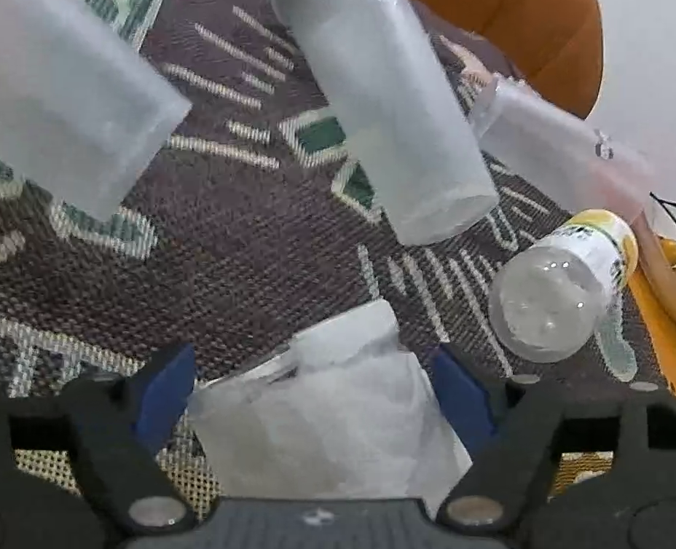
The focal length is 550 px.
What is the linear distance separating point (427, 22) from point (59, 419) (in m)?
0.513

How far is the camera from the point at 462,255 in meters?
0.303

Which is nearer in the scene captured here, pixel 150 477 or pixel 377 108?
pixel 150 477

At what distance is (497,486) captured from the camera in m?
0.068

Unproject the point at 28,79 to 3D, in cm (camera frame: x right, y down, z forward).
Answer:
(-9.9, -6.0, 14.5)

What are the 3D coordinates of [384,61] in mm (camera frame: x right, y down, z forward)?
(25, -108, 260)

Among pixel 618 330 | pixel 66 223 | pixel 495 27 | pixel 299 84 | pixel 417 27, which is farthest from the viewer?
pixel 495 27

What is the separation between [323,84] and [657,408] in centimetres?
25.7

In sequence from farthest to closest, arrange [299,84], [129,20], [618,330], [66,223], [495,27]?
[495,27], [618,330], [299,84], [129,20], [66,223]

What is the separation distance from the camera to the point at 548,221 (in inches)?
15.84

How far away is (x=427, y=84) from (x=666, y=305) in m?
0.418

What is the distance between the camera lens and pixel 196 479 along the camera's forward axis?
15.5 centimetres

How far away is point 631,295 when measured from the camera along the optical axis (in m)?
0.383

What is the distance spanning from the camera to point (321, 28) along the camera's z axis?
27.9 cm

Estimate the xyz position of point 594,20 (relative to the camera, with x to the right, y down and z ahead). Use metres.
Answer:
(0.456, -0.433, 0.798)

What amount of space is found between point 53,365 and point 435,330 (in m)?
0.174

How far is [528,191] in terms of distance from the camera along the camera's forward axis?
41.4 centimetres

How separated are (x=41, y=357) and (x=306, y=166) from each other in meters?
0.164

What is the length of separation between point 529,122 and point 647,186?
0.112 metres

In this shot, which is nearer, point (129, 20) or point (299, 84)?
point (129, 20)

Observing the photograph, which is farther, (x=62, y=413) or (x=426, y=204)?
(x=426, y=204)

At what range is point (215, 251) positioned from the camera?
0.207 m

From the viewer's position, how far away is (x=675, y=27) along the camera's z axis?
954mm
